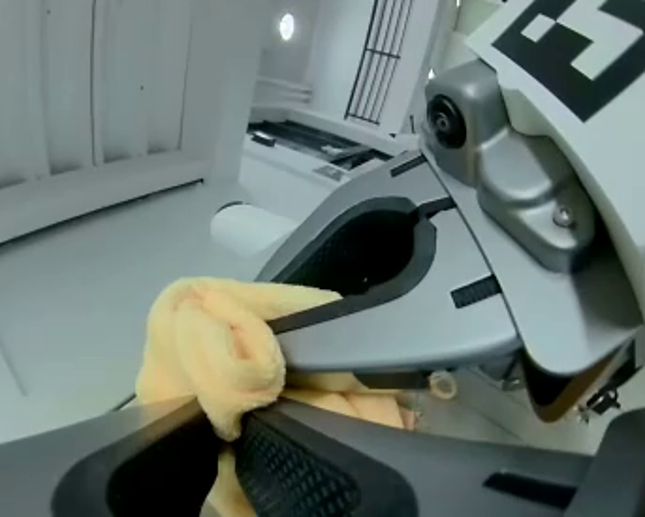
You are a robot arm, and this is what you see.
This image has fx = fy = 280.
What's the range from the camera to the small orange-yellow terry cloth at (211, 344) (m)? Its depth is about 0.094 metres.
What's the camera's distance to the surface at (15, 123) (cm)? I'd estimate 53.7 centimetres.
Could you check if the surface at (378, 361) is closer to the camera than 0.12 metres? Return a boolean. True
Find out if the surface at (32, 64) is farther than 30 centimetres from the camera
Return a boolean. True
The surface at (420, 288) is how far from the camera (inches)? 3.7 inches from the camera.
